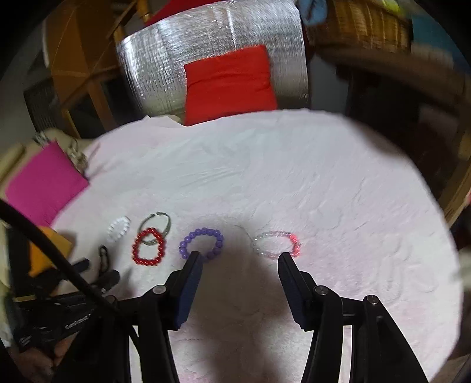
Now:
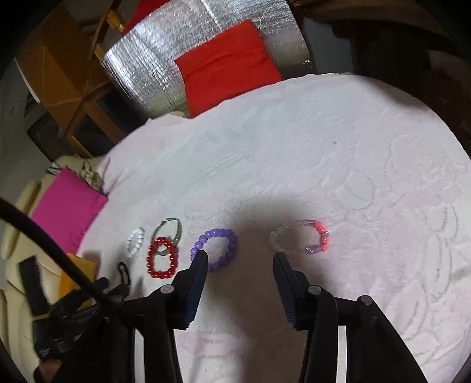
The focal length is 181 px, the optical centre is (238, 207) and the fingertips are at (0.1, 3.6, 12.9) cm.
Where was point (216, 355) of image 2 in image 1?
[197, 338]
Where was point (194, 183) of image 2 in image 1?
[186, 186]
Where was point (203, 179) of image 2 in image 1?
[195, 184]
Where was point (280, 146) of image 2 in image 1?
[269, 169]
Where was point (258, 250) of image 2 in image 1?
[241, 250]
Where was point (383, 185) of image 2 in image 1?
[349, 213]
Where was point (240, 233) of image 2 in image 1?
[227, 235]
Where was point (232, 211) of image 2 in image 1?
[221, 215]
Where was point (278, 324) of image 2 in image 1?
[256, 310]
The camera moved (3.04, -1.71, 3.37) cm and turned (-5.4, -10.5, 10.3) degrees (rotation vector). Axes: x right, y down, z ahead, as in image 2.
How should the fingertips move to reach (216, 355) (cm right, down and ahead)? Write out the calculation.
Match in image 1: (197, 338)
Lens distortion: too large to triangulate
Estimated depth ≈ 12.9 cm
Right of the camera ≈ -2.1 cm
Down from the camera ≈ 14.2 cm
From the fingertips = (right, down, depth) − fingertips = (-2.1, 14.2, 12.9) − (0.1, 3.6, 12.9) = (-2.2, 10.6, 0.0) cm
If I closed now, would that point be between the fingertips? no
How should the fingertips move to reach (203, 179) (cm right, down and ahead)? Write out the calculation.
Match in image 1: (195, 184)
Lens distortion: small
With the camera's turn undone = (195, 184) rotated by (5.4, 10.5, -10.3) degrees = (224, 172)
Disparity in x = 224 − 203 = 21 px
Pixels from centre = 224 − 238 = -14 px
Depth = (focal length × move right − pixels from centre × move ahead) ÷ disparity = (181 × 3.04 − (-14) × 3.37) ÷ 21 = (550.24 − (-47.18)) ÷ 21 = 597.42 ÷ 21 = 28.4 cm
Right of the camera = (x − centre x) × depth ÷ focal length = (203 − 238) × 28.4 ÷ 181 = -5.5 cm
Down from the camera = (y − centre y) × depth ÷ focal length = (179 − 207) × 28.4 ÷ 181 = -4.4 cm
From the fingertips = (right, down, depth) − fingertips = (-5.5, -4.4, 28.4) − (0.1, 3.6, 12.9) = (-5.6, -8.0, 15.5) cm
If I closed now, would that point be between the fingertips? no
